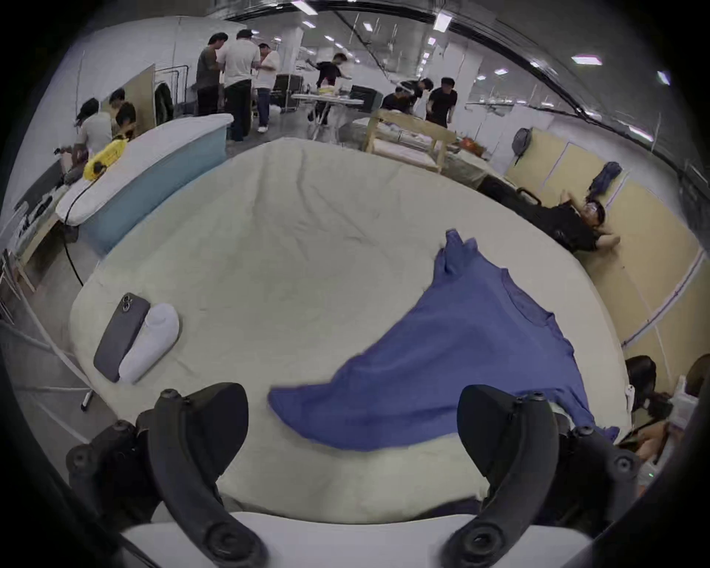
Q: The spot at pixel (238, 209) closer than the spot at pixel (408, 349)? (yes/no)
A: No.
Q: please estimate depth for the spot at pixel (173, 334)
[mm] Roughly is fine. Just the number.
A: 228
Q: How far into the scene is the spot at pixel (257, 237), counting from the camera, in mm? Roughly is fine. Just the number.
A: 378
